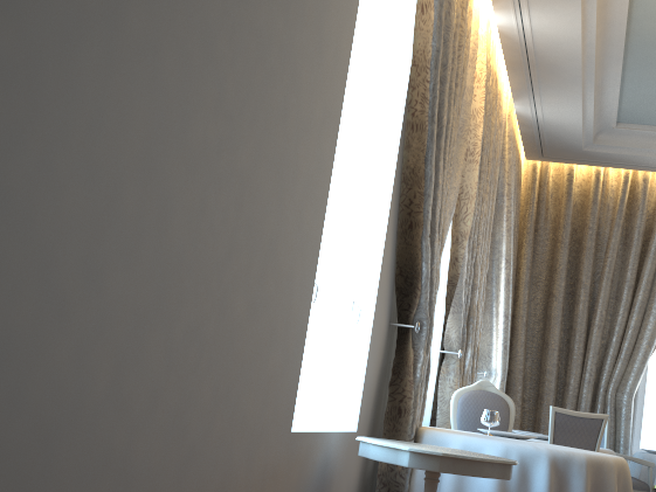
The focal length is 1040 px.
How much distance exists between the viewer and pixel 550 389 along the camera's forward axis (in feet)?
38.7

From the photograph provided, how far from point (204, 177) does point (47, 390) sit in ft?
3.30

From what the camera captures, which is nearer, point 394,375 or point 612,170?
point 394,375

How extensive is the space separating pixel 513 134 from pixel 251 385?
24.6 ft

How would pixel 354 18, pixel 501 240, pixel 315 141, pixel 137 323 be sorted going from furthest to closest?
1. pixel 501 240
2. pixel 354 18
3. pixel 315 141
4. pixel 137 323

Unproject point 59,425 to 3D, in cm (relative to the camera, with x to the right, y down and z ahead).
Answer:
(-66, 44, 261)

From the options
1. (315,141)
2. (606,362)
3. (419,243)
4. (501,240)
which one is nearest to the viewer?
(315,141)

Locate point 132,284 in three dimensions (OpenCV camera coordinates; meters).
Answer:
(-0.54, 0.11, 2.91)

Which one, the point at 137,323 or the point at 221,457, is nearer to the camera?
the point at 137,323

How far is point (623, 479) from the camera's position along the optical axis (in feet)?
20.8

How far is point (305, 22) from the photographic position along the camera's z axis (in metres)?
4.15

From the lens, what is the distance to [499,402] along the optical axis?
7851 mm

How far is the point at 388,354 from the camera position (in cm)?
660

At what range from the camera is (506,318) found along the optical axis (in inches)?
424

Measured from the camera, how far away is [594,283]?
40.0 feet

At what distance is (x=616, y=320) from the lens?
38.7 feet

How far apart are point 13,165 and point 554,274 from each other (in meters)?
10.4

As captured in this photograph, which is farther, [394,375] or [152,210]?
[394,375]

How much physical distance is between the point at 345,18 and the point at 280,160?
1.01 metres

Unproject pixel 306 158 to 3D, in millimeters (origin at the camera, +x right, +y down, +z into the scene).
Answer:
(-88, -371, 4378)

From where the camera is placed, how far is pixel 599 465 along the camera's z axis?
6.12 meters

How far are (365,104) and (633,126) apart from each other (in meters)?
5.84

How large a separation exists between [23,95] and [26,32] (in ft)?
0.44
